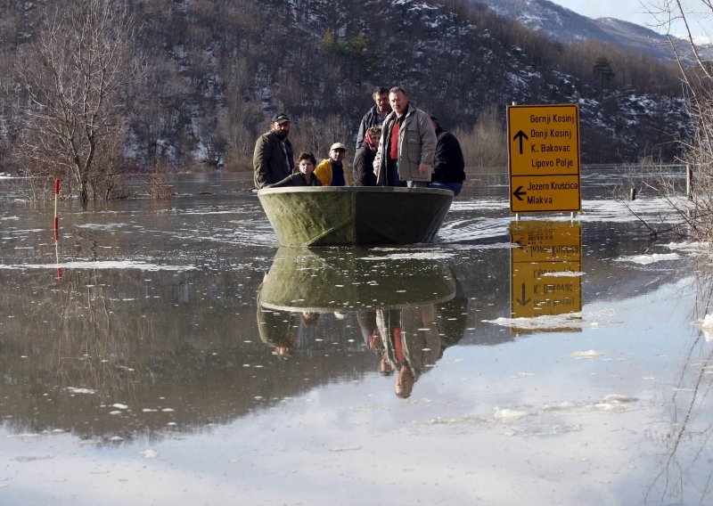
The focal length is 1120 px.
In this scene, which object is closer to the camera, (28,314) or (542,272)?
(28,314)

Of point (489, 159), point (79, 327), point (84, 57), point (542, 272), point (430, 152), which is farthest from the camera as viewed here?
point (489, 159)

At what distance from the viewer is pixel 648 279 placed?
34.3 feet

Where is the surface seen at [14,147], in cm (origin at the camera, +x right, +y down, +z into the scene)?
(-1222, -378, 4006)

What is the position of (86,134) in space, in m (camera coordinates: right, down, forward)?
(-7.77, -3.43, 32.28)

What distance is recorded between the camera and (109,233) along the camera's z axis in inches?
717

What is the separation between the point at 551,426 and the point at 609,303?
156 inches

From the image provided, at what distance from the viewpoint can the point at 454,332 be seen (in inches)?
309

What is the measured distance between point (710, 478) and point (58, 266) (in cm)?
943

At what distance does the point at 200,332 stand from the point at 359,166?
26.7ft

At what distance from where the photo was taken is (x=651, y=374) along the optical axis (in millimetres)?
6281

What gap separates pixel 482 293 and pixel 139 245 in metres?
7.23

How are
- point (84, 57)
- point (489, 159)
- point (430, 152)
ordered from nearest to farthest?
point (430, 152)
point (84, 57)
point (489, 159)

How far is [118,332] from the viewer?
801cm

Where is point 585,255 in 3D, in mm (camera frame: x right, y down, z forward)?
(2662, 26, 12992)

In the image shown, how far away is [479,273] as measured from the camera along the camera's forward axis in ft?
37.1

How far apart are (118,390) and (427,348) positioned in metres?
2.06

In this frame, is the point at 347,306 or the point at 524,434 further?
the point at 347,306

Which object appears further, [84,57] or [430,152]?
[84,57]

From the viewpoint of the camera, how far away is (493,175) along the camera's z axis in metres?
55.5

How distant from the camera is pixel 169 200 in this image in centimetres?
3319

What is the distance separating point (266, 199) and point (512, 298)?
590 cm

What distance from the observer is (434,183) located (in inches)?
656
